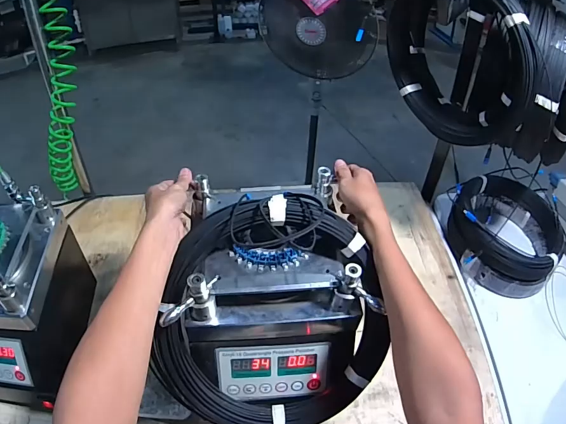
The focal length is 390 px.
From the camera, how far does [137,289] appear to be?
1.241ft

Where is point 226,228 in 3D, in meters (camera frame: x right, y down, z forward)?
(-0.064, 0.019, 0.441)

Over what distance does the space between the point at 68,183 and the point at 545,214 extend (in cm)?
125.0

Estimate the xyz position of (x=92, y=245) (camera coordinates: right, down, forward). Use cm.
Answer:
(-43.5, 7.5, 82.2)

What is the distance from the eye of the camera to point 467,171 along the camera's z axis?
7.668 feet

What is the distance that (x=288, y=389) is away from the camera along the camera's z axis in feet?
1.64

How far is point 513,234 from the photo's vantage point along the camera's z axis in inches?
36.55

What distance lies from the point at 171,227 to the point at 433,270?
59.3cm

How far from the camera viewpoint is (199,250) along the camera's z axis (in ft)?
1.44

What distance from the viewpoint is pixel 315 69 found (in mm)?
1464

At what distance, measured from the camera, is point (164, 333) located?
43.3cm

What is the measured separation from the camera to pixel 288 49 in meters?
1.44

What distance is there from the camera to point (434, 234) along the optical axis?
2.882 feet

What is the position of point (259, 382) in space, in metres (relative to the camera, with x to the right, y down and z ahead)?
(-0.027, 0.231, 0.494)
